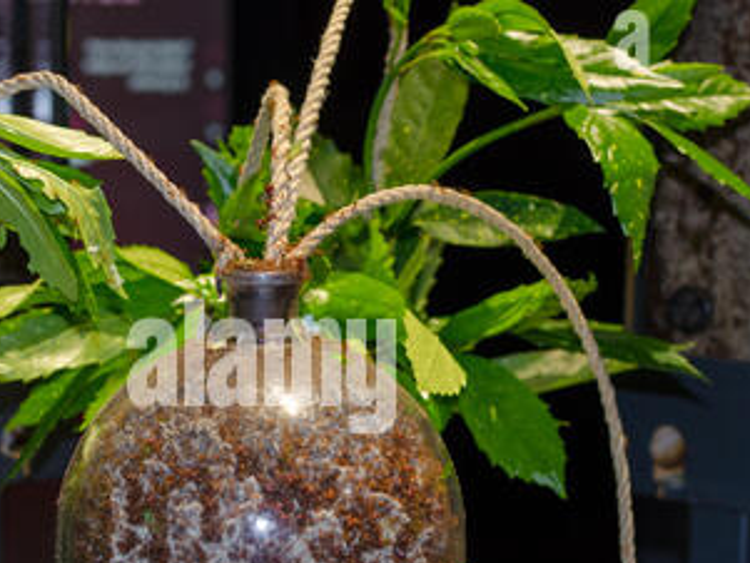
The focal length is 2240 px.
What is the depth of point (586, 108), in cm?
161.2
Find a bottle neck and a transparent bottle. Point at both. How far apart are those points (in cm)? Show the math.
Bottle neck: at (262, 297), depth ≈ 123.5 cm
Transparent bottle: at (262, 546), depth ≈ 118.8 cm
Gap across the image ≈ 13.4 cm
Depth gap = 123.5 - 118.8 = 4.7 cm
Distance = sqrt(gap across the image^2 + depth gap^2) = sqrt(13.4^2 + 4.7^2) = 14.2 cm
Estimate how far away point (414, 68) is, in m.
1.740
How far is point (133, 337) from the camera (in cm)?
158.6
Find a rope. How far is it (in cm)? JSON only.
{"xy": [589, 350], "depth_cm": 133.8}
